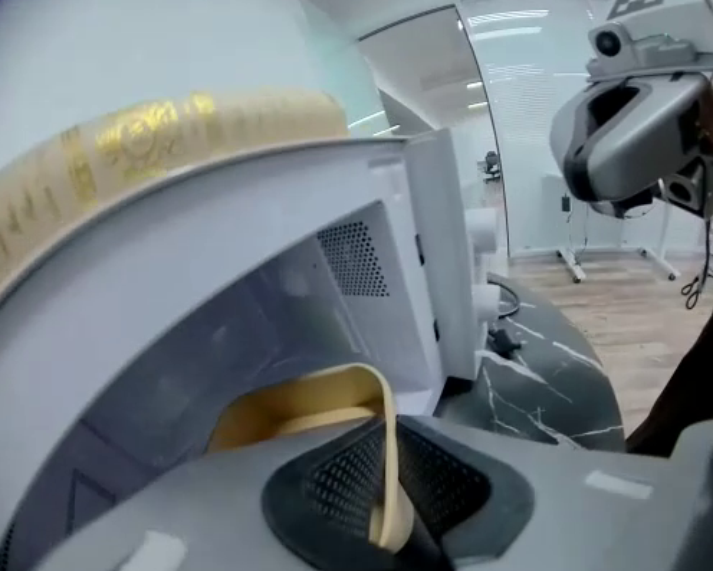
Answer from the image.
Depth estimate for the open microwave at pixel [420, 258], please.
0.151 meters.

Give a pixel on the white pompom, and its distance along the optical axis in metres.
Not found.

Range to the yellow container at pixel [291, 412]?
0.159 meters.

